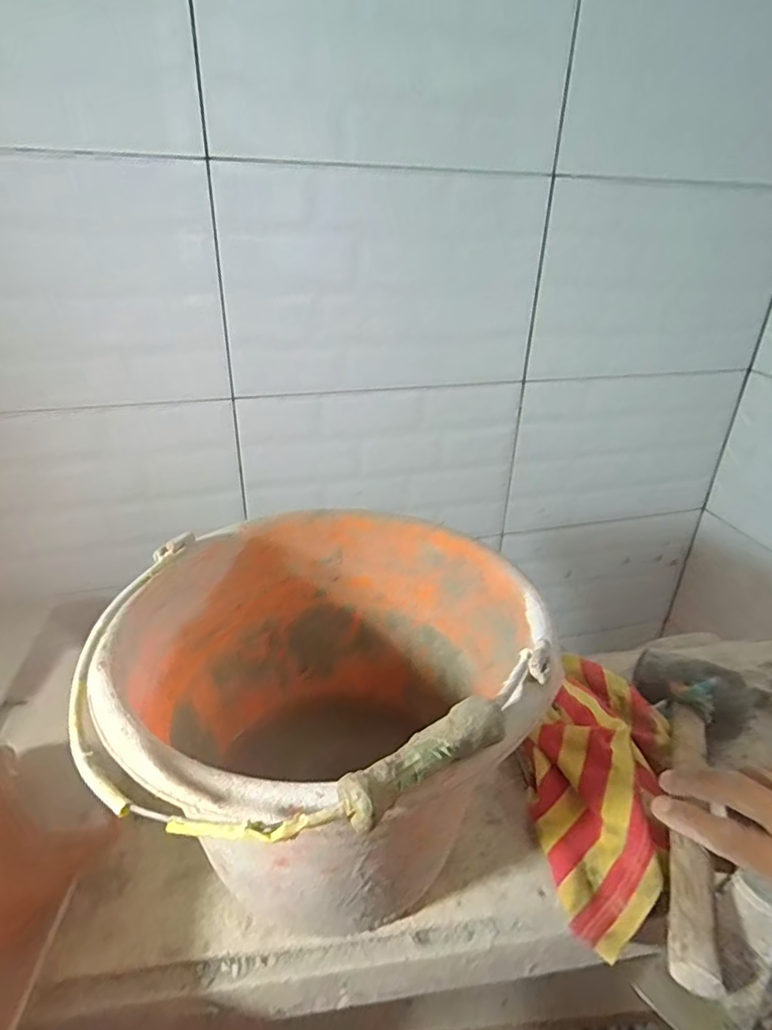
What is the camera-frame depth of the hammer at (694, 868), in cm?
42.2
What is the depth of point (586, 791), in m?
0.40
